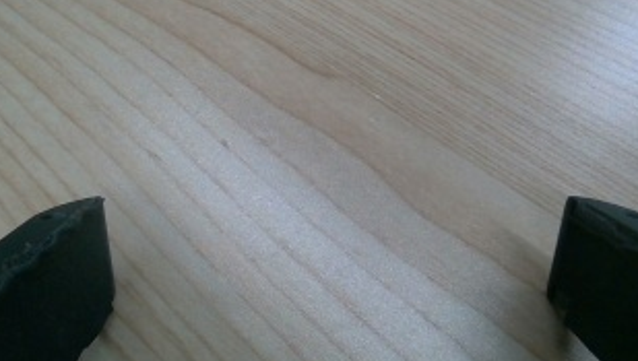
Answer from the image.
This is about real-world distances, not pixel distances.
The distance separating pixel (508,308) and pixel (23,44) is roughly 15.1cm.
From the viewpoint of this photo, pixel (207,46) is 13.2cm away.
In camera coordinates, pixel (407,192) has a depth of 11.3cm.
Between pixel (197,157) and pixel (48,118), the distance is 4.4cm.
The distance between the lens and pixel (197,157) is 11.5cm.
